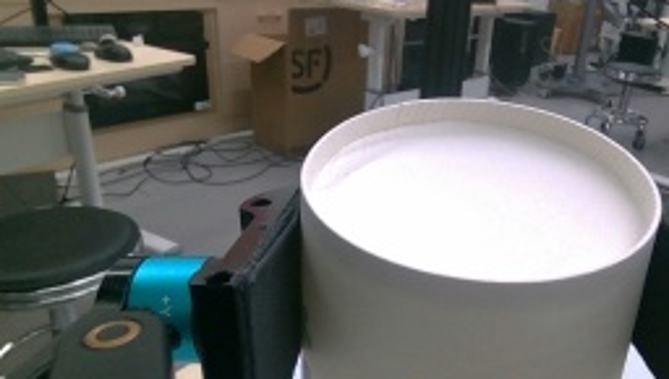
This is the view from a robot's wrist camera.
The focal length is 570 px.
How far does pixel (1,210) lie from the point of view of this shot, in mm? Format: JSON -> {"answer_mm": 2143}
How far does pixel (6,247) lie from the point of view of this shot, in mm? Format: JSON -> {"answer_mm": 1081}
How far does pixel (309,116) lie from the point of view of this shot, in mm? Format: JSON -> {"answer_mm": 2602}
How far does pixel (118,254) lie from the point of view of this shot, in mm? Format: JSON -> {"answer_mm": 1079}
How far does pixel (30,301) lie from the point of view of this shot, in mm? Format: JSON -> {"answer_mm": 976}
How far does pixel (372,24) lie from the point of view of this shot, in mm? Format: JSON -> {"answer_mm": 2173}
